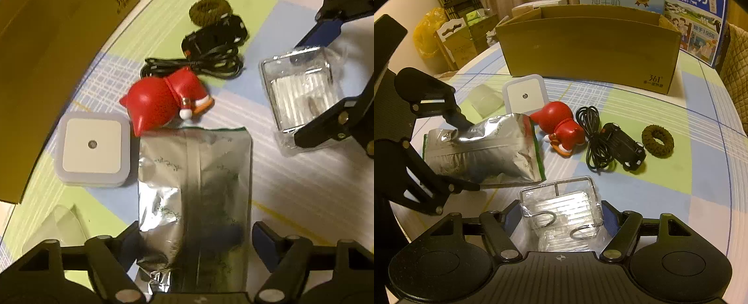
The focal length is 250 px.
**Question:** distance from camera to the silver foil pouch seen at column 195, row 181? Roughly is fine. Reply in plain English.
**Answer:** About 138mm.

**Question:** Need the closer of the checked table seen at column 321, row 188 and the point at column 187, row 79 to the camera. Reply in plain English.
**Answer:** That would be the checked table seen at column 321, row 188.

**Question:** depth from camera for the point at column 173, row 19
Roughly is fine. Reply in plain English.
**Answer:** Estimated at 272mm.

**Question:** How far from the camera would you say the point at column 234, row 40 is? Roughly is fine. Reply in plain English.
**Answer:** Close to 218mm.

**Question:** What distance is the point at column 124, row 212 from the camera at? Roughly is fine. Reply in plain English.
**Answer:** The point at column 124, row 212 sits about 205mm away.

